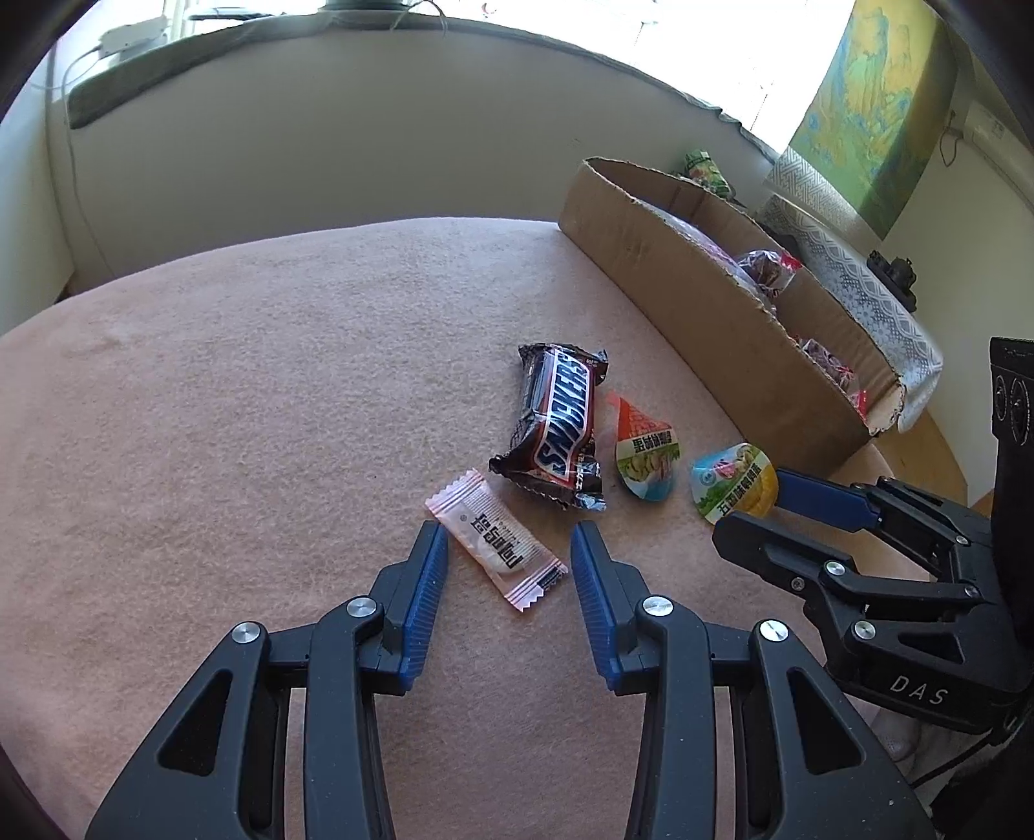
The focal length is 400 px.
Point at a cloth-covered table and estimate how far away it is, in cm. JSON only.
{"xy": [259, 388], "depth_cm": 14.0}
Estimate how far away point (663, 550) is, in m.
0.14
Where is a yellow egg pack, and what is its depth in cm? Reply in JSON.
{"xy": [734, 482], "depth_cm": 14.8}
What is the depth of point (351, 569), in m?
0.11
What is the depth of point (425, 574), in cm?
9.6
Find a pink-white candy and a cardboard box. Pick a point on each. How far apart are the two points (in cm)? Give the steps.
Pink-white candy: at (498, 543), depth ≈ 12.7 cm
Cardboard box: at (679, 285), depth ≈ 19.4 cm
Gap in the image plane ≈ 15.2 cm
Depth gap = 19.4 − 12.7 = 6.7 cm
Distance = √(gap in the image plane² + depth gap²) = √(15.2² + 6.7²) = 16.6 cm
